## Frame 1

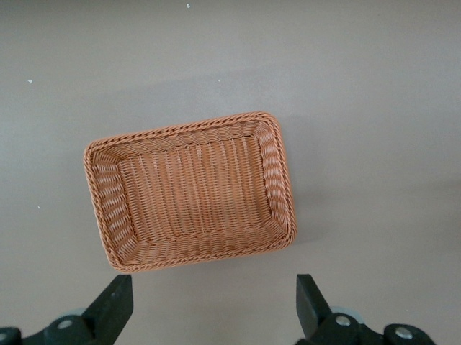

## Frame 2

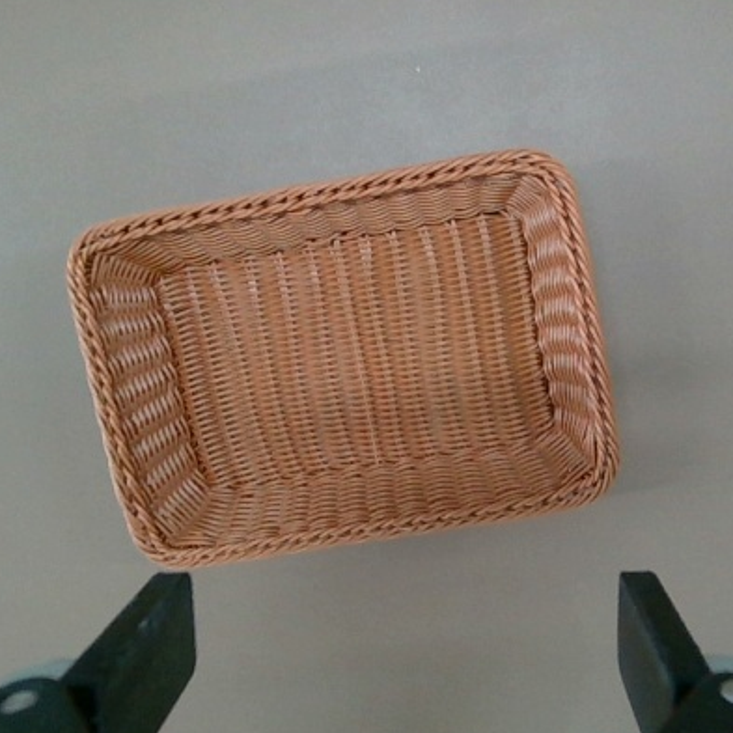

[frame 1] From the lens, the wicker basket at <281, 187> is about 0.487 metres away.
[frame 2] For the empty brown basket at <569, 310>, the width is 0.241 metres.
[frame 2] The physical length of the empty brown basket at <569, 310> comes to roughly 0.343 metres.
